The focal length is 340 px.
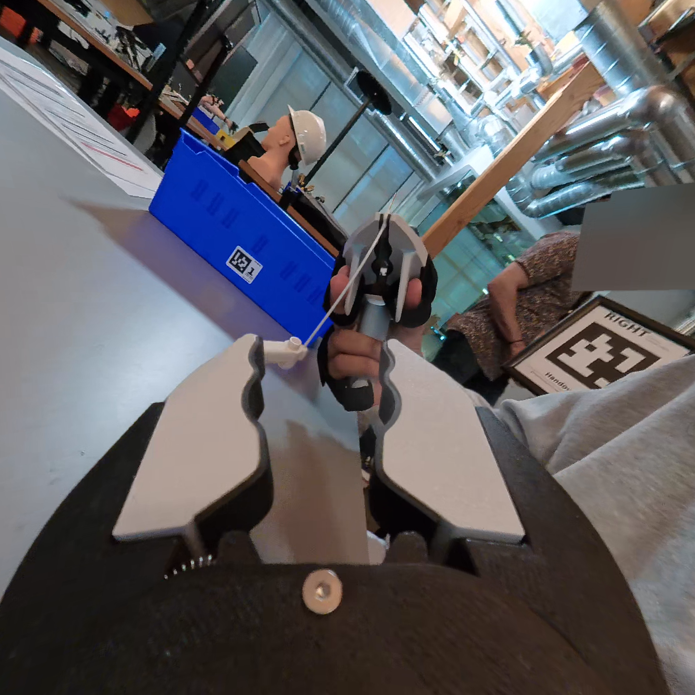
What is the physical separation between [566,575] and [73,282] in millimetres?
278

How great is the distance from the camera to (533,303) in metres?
1.345

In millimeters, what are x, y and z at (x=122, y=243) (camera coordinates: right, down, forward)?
(-209, -95, 301)

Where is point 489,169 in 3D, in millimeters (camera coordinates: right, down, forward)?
(1068, -1361, 2734)

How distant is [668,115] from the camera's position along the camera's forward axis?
6.538 ft

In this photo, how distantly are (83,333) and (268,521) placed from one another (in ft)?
0.494

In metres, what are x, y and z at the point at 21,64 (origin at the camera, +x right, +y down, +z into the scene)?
(-0.479, -0.412, 0.479)

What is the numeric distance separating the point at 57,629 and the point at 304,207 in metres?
1.815

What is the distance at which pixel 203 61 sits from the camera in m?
1.194

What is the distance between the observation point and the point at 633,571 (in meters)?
0.233

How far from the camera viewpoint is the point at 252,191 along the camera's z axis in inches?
22.95

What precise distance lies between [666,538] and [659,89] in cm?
272.4

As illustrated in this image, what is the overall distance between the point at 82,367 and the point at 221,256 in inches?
11.42

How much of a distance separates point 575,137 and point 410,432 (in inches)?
130.15

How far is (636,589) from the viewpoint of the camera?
0.732 feet

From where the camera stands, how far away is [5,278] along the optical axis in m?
0.173

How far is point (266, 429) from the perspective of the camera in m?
0.246

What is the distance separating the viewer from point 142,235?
0.347m
